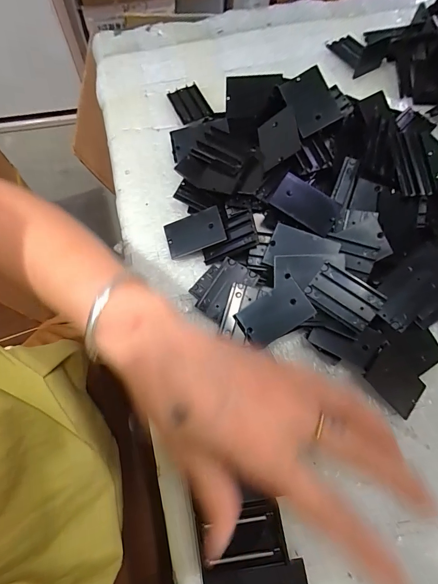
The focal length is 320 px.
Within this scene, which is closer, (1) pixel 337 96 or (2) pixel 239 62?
(1) pixel 337 96

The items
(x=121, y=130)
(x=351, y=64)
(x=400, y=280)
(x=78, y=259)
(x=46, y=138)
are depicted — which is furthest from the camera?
(x=46, y=138)

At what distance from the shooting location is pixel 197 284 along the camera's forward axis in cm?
30.0

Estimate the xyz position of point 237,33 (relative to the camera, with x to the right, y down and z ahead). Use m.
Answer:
(0.020, -0.310, 0.413)

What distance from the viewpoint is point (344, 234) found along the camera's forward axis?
0.281 meters

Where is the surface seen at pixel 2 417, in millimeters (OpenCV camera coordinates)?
(-135, 79, 184)

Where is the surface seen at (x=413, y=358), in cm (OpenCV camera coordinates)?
(16.4, 5.8, 28.2)

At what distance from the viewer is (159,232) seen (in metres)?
0.314

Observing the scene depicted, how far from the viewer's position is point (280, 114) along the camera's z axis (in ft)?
1.006

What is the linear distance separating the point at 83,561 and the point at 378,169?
37.1cm

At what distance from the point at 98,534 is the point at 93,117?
84.4cm

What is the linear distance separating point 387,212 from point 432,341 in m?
0.117

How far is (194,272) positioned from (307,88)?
19.4cm

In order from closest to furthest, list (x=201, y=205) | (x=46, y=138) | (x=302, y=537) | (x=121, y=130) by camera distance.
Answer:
(x=302, y=537)
(x=201, y=205)
(x=121, y=130)
(x=46, y=138)

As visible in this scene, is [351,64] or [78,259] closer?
[78,259]

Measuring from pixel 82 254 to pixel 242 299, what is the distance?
5.40 inches

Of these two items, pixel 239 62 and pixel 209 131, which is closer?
pixel 209 131

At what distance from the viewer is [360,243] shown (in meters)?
0.279

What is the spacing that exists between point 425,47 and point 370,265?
27.6 centimetres

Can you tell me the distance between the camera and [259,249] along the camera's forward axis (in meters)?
0.297

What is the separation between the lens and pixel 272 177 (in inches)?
11.52

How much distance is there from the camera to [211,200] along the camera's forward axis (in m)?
0.308

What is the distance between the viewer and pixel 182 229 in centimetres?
30.9
